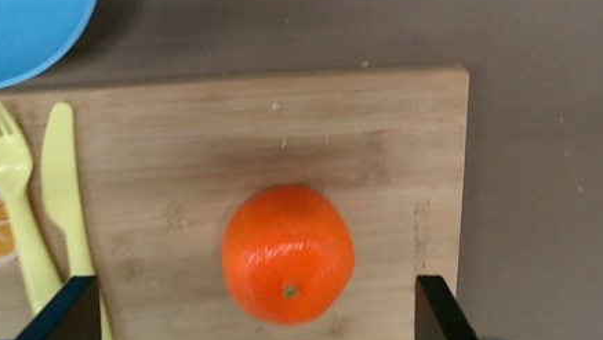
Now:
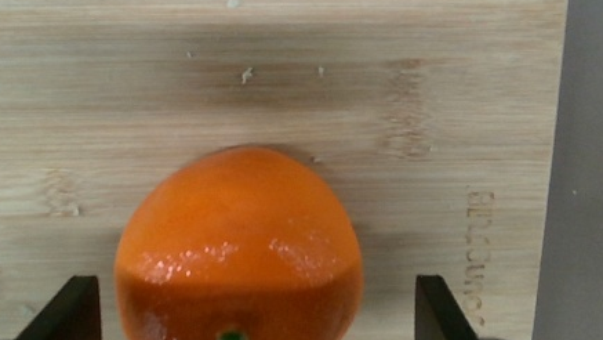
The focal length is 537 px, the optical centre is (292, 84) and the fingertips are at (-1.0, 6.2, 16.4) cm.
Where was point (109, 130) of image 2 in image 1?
[204, 178]
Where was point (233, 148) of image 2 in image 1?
[277, 185]
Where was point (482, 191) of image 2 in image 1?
[422, 200]
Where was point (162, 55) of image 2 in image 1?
[234, 135]
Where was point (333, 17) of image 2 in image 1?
[332, 109]
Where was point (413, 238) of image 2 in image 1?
[383, 229]
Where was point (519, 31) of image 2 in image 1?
[440, 111]
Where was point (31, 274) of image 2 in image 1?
[159, 261]
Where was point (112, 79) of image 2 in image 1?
[205, 150]
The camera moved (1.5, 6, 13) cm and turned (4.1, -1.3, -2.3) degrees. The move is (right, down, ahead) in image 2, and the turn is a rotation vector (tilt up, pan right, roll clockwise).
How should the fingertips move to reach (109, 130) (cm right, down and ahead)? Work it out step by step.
In image 1: (204, 178)
Lens distortion: small
Without the rotation = (204, 178) rotated by (-4.1, 1.3, 2.3) degrees = (211, 214)
Shift in x = 211 - 109 = 102 px
Pixels from centre = 211 - 292 = -81 px
Depth = (focal length · move right - pixels from centre · move ahead) / shift = (537 · 1.5 - (-81) · 13) / 102 = (805.5 - (-1053)) / 102 = 1858.5 / 102 = 18.2 cm
Right of the camera = (x - centre x) · depth / focal length = (109 - 292) · 18.2 / 537 = -6.2 cm
Down from the camera = (y - centre y) · depth / focal length = (130 - 84) · 18.2 / 537 = 1.6 cm
From the fingertips = (right, down, depth) - fingertips = (-6.2, 1.6, 18.2) - (-1.0, 6.2, 16.4) = (-5.2, -4.6, 1.8) cm
Between the fingers? no
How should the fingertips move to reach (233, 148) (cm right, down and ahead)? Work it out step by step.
In image 1: (277, 185)
Lens distortion: small
Without the rotation = (277, 185) rotated by (-4.1, 1.3, 2.3) degrees = (284, 225)
Shift in y = 225 - 148 = 77 px
Pixels from centre = 225 - 84 = 141 px
Depth = (focal length · move down - pixels from centre · move ahead) / shift = (537 · 6 - 141 · 13) / 77 = (3222 - 1833) / 77 = 1389 / 77 = 18.0 cm
Right of the camera = (x - centre x) · depth / focal length = (233 - 292) · 18.0 / 537 = -2.0 cm
Down from the camera = (y - centre y) · depth / focal length = (148 - 84) · 18.0 / 537 = 2.1 cm
From the fingertips = (right, down, depth) - fingertips = (-2.0, 2.1, 18.0) - (-1.0, 6.2, 16.4) = (-1.0, -4.1, 1.6) cm
Between the fingers? no
